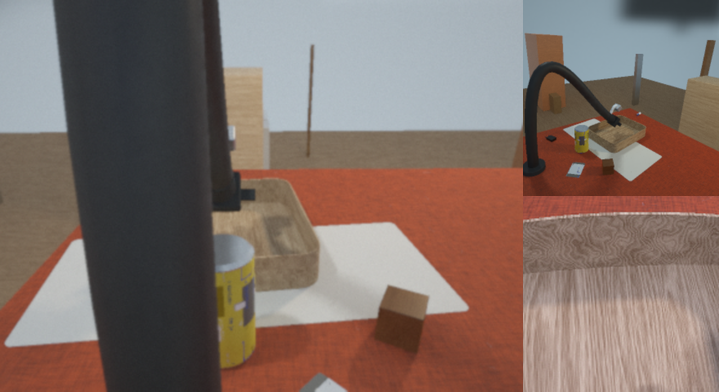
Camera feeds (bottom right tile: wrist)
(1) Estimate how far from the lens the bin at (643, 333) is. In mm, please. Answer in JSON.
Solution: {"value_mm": 169}
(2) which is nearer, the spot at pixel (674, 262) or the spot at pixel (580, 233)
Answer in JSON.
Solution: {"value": "spot at pixel (580, 233)"}
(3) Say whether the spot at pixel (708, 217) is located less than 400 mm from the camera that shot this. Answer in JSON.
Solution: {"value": true}
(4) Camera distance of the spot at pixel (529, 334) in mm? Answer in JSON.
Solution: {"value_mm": 165}
